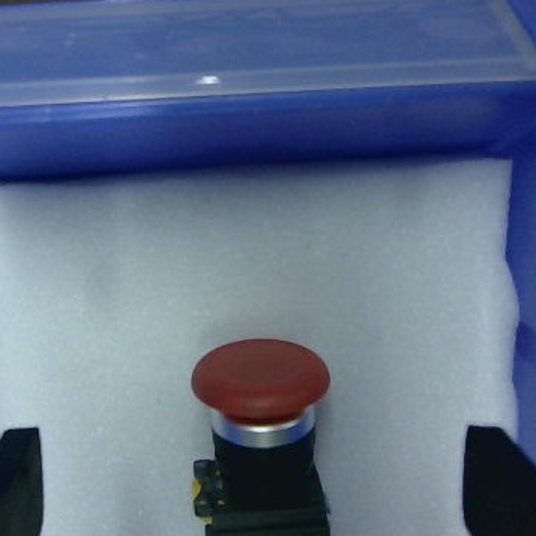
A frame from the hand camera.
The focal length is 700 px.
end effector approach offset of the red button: 2.4 centimetres
